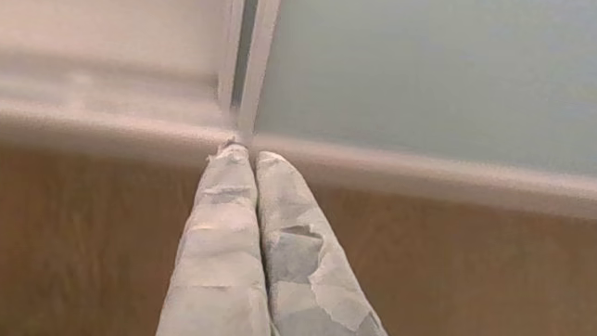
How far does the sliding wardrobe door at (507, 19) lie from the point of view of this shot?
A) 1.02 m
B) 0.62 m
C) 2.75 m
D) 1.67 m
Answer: B
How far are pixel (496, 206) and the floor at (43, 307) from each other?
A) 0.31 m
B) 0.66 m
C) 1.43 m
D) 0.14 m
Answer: B
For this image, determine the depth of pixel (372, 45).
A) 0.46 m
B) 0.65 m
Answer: B
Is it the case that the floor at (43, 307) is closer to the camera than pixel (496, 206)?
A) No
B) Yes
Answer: B
